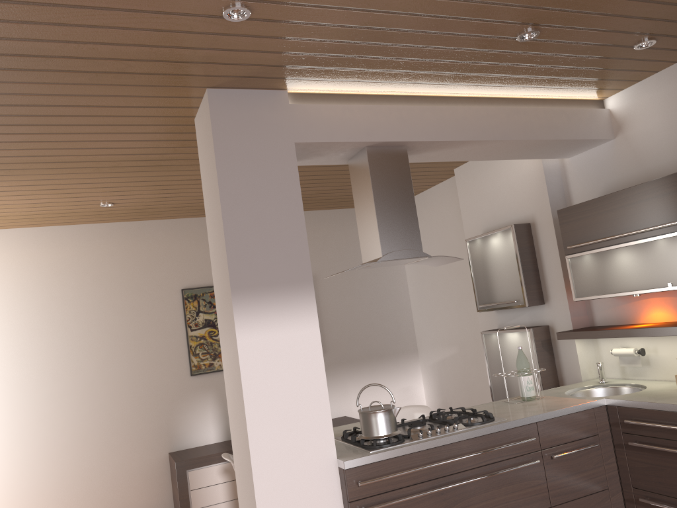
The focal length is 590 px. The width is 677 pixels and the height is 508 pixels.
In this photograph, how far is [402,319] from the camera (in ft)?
20.5

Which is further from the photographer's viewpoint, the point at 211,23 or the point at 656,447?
the point at 656,447

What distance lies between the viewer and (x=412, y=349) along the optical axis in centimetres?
624

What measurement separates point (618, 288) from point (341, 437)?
1.82m

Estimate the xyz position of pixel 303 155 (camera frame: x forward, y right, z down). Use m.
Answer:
(3.13, -0.19, -0.53)

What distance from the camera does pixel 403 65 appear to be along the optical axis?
9.27 feet

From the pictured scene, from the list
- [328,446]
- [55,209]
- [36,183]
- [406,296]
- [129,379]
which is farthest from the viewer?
[406,296]

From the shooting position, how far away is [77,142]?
10.6 feet

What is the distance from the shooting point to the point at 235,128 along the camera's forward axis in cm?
279

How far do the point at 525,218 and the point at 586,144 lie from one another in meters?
0.74

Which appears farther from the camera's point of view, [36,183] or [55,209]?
[55,209]

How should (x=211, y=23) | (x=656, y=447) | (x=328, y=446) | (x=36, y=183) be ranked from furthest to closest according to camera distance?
(x=36, y=183) → (x=656, y=447) → (x=328, y=446) → (x=211, y=23)

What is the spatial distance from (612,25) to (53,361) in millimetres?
4743

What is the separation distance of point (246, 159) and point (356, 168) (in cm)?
71

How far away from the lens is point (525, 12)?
2463 mm

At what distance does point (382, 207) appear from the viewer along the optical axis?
10.2 feet

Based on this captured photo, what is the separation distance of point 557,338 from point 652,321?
59 cm

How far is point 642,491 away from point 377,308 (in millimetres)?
3373

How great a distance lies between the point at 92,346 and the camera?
5.09 m

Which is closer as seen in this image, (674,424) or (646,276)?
(674,424)

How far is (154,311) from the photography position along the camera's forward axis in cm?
533

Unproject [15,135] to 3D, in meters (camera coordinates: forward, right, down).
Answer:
(3.01, -1.66, -0.61)

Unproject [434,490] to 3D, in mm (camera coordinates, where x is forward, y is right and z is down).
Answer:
(2755, 449, 1111)
